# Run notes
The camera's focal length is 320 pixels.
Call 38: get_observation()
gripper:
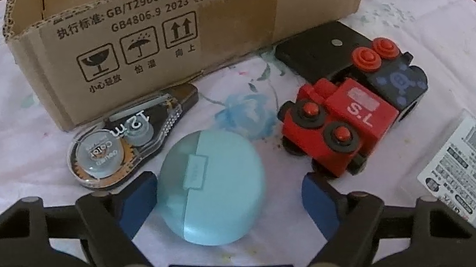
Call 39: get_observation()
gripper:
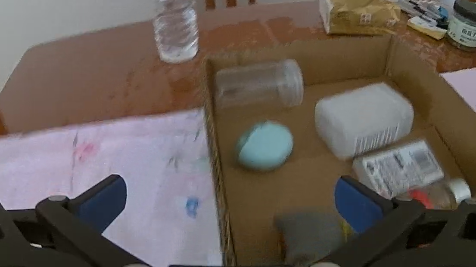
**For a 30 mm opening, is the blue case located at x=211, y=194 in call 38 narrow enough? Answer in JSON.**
{"result": false}

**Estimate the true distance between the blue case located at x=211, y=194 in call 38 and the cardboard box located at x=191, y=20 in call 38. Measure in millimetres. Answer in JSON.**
{"result_mm": 94}

